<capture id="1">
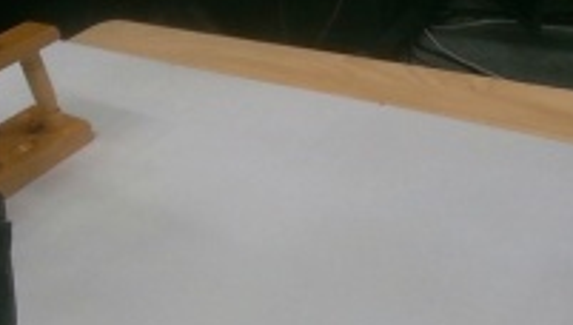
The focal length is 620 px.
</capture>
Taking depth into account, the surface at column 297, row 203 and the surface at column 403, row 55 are 1571 mm apart.
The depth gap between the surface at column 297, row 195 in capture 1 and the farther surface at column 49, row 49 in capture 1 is 241 mm.
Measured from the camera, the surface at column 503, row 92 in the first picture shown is 462 mm away.
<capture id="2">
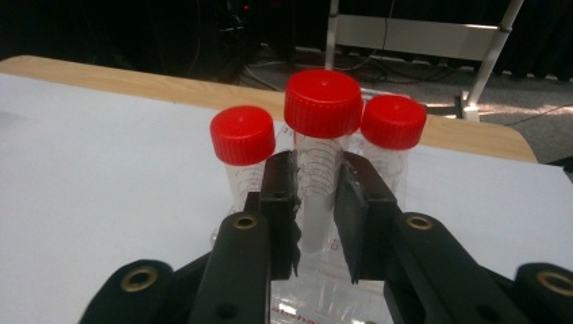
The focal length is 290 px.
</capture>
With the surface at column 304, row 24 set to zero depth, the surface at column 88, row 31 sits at -675 mm.
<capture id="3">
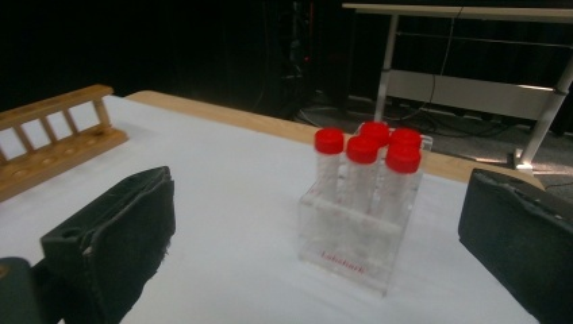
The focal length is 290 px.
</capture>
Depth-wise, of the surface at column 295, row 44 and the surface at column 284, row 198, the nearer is the surface at column 284, row 198.
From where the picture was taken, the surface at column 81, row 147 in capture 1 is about 432 mm away.
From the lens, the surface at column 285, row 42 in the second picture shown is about 1609 mm away.
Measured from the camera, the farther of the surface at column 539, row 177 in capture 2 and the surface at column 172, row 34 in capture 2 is the surface at column 172, row 34 in capture 2.
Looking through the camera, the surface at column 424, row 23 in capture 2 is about 1347 mm away.
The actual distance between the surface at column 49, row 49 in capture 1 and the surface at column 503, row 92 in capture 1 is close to 417 mm.
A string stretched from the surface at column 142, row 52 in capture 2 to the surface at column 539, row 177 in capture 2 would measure 1600 mm.
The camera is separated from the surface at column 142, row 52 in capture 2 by 1436 mm.
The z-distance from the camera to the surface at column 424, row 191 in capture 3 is 350 mm.
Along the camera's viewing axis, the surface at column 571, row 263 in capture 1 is 290 mm out.
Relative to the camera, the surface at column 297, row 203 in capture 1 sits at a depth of 351 mm.
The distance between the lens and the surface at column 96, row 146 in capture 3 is 422 mm.
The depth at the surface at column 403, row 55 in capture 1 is 1849 mm.
